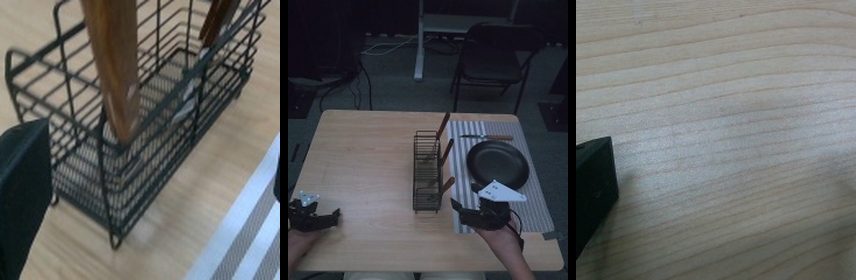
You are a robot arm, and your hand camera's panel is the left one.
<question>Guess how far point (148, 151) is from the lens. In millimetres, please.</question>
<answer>In camera coordinates, point (148, 151) has a depth of 319mm.</answer>
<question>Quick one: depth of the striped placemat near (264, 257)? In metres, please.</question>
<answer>The distance from the camera to the striped placemat near (264, 257) is 0.256m.</answer>
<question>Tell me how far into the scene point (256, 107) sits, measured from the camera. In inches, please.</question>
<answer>From the lens, point (256, 107) is about 14.2in away.</answer>
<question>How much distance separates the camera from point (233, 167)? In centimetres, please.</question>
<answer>The camera sees point (233, 167) at a depth of 31.0cm.</answer>
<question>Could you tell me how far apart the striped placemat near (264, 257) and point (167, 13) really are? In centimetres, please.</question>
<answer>The striped placemat near (264, 257) and point (167, 13) are 34.5cm apart.</answer>
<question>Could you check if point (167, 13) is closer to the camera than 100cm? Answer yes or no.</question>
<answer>Yes</answer>
